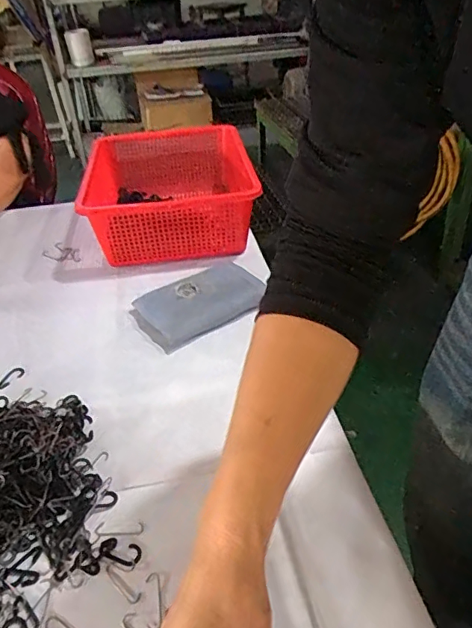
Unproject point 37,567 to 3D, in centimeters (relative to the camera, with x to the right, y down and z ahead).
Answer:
(-16.4, 20.9, 41.7)

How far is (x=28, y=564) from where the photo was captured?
41.9 cm

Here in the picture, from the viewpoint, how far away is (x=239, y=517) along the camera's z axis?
0.271 metres

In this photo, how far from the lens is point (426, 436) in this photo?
23.21 inches

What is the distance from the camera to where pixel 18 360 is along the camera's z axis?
0.631 m

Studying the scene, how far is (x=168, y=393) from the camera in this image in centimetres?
57.9

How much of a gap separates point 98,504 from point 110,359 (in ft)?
0.689

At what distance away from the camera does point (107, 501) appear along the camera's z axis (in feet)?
1.521

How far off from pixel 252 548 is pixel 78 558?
0.225 meters

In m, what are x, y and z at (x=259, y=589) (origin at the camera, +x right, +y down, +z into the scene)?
(0.012, 0.141, 0.259)

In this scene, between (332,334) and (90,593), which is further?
(90,593)

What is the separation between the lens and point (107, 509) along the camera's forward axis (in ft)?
1.497

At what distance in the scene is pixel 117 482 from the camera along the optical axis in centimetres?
47.8

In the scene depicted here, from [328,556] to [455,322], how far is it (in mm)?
246

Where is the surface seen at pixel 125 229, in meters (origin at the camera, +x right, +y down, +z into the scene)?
(-0.164, -0.126, 0.752)

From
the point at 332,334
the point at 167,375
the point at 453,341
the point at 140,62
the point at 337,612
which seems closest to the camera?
the point at 332,334

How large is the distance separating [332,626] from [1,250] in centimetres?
77.0

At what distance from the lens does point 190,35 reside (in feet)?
8.418

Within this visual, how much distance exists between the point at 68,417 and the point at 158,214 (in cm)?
34.2

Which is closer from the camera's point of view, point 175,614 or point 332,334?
point 175,614

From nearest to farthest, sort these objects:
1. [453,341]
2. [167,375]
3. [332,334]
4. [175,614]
[175,614] < [332,334] < [453,341] < [167,375]

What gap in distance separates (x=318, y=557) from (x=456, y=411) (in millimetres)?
208

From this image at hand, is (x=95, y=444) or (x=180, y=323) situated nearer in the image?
(x=95, y=444)
